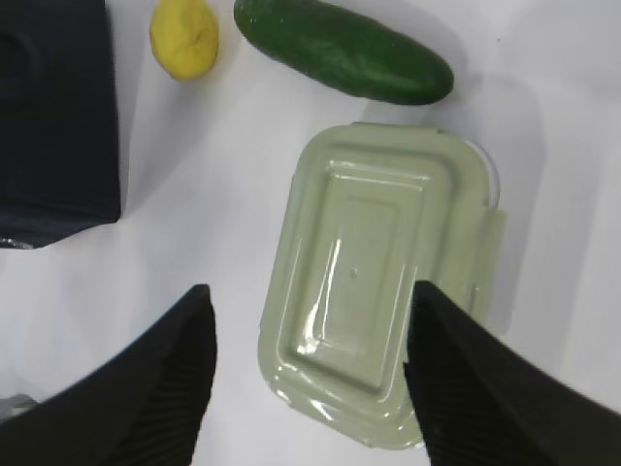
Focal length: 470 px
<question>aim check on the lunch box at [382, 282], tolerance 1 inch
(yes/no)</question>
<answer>no</answer>
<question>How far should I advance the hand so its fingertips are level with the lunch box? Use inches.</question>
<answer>Approximately 3.3 inches.</answer>
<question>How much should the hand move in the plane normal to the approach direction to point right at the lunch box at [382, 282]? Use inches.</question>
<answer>Move the gripper 1.4 inches right and 1.7 inches down.</answer>
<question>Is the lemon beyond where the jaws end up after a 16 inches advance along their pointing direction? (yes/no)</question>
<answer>no</answer>
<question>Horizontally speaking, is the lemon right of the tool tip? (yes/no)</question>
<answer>no</answer>
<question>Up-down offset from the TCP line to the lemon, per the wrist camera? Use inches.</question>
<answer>Just 1.9 inches up.</answer>
